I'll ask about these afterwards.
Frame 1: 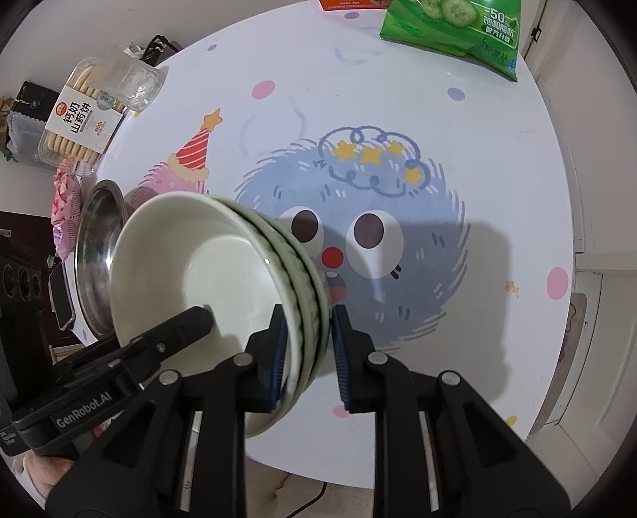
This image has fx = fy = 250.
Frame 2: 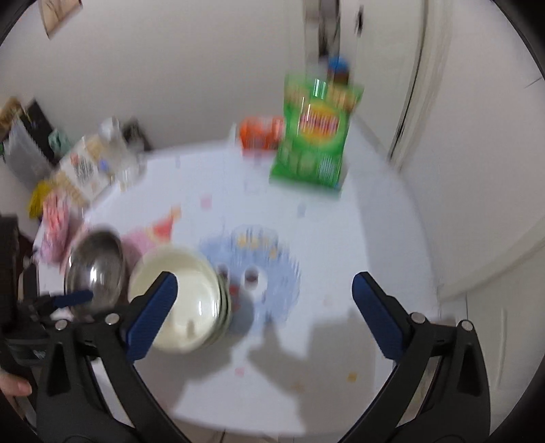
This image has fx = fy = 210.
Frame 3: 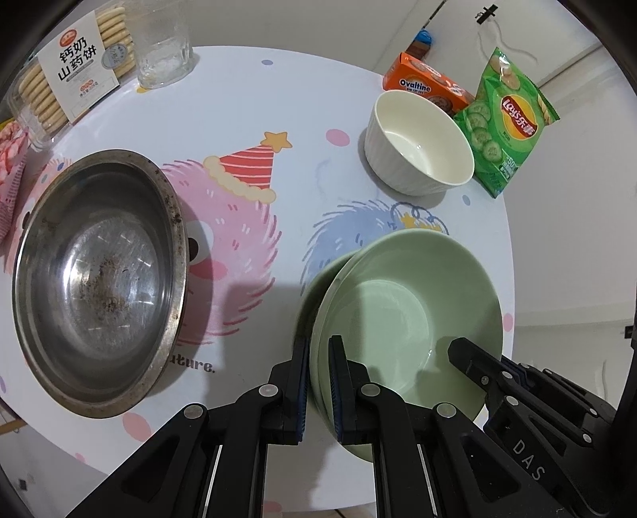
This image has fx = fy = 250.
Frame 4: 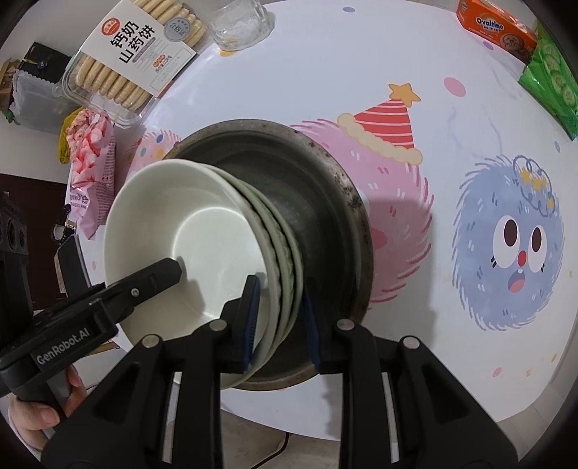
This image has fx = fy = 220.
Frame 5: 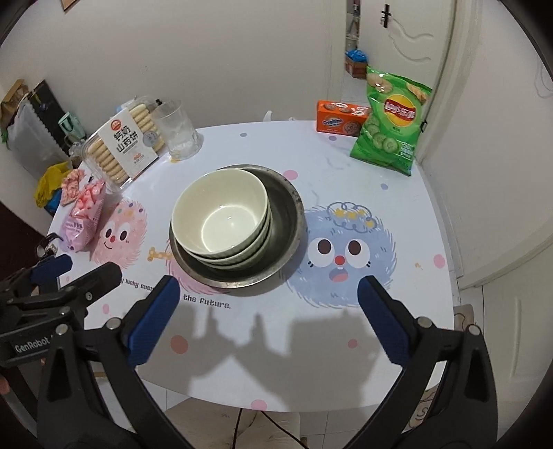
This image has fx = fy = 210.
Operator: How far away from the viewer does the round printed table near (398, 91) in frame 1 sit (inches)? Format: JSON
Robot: {"answer_in": 6.1}
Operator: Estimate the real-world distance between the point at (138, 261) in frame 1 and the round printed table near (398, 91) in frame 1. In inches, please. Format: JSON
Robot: {"answer_in": 8.5}
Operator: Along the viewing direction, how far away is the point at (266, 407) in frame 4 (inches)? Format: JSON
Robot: {"answer_in": 6.9}
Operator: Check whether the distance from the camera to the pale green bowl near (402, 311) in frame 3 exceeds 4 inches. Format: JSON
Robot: {"answer": true}
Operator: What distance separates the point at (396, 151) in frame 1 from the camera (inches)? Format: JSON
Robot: {"answer_in": 6.1}
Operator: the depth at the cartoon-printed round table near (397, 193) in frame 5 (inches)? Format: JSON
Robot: {"answer_in": 12.9}
